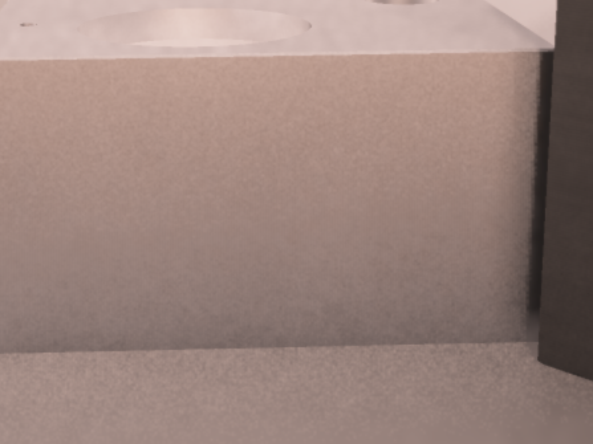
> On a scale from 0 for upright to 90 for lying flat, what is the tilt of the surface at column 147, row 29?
Approx. 0 deg.
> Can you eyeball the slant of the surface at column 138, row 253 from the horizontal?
Approx. 90 deg.
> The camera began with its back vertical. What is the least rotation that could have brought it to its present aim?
Approx. 18 deg.
